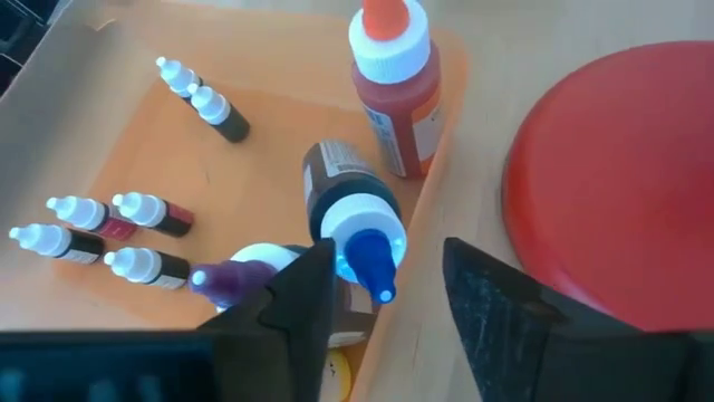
To push the white cap at (x=391, y=60) closer to the purple-tipped bottle at (x=224, y=280), which way in the camera image should the gripper shove it, right or left?
Left
Towing the purple-tipped bottle at (x=224, y=280) and the white cap at (x=391, y=60) away from the lens together, is the purple-tipped bottle at (x=224, y=280) the trailing one?
Yes
Knock the white cap at (x=391, y=60) into the purple-tipped bottle at (x=224, y=280): which way does the purple-tipped bottle at (x=224, y=280) go on camera, left or right?
Left
Which side of the photo, top or bottom, should a crop start from so that the purple-tipped bottle at (x=224, y=280) disappears before the white cap at (x=391, y=60)?
Bottom
In the OpenGL convention, where the camera looks down the negative z axis, which object has the more negative z value, the purple-tipped bottle at (x=224, y=280) or the white cap at (x=391, y=60)?
The white cap
